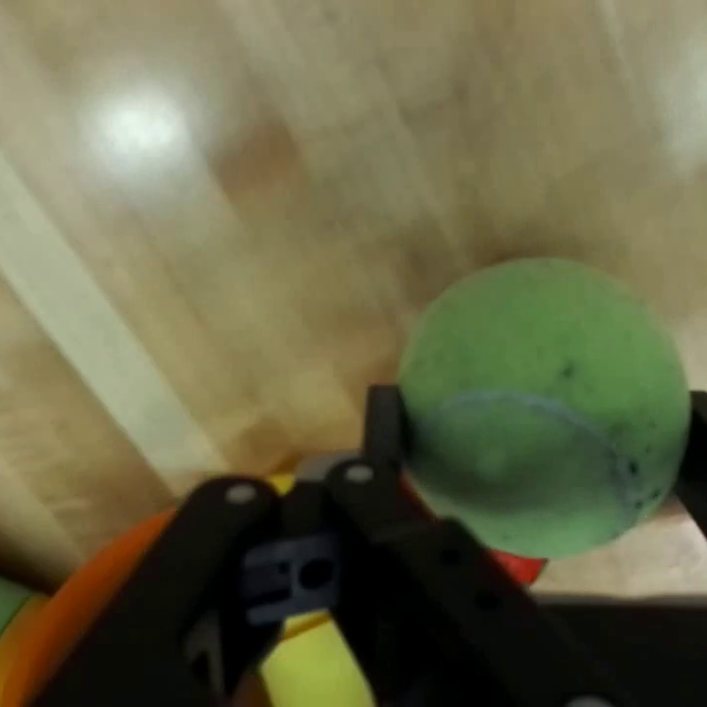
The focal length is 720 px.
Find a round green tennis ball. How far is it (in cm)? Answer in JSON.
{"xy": [540, 371], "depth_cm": 13.0}
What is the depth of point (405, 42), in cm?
17.1
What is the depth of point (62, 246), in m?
0.21
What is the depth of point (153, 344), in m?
0.22
